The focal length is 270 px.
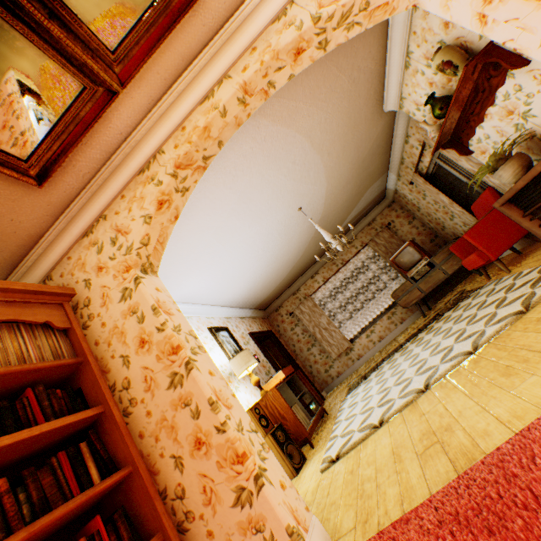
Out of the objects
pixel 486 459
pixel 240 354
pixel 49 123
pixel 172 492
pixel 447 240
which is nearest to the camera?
pixel 486 459

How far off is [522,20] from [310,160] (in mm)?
2854

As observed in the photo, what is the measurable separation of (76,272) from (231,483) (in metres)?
2.13

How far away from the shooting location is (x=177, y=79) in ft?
7.36

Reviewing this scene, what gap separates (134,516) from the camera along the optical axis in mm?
1650

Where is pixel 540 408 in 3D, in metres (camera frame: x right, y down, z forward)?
(1.32, 0.68, 1.32)

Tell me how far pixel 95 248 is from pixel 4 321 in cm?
81

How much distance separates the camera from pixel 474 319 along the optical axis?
10.8 ft

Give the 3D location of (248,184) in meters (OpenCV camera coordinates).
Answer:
(-0.30, -1.21, 3.81)

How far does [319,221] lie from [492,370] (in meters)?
4.88

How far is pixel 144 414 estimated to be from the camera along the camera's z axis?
1.95 m

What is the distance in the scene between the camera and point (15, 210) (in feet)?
7.21

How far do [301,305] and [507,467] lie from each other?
7566 mm

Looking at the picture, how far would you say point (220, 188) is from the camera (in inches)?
138

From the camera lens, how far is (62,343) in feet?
6.62

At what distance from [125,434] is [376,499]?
166cm

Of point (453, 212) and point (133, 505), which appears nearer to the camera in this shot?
point (133, 505)

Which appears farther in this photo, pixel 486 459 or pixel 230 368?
pixel 230 368

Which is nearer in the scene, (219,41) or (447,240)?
(219,41)

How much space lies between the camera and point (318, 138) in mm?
4039

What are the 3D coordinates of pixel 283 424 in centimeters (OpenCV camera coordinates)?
(19, 218, 382)

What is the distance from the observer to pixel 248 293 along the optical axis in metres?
6.99

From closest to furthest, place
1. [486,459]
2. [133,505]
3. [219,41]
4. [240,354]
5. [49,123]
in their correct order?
[486,459] < [133,505] < [49,123] < [219,41] < [240,354]
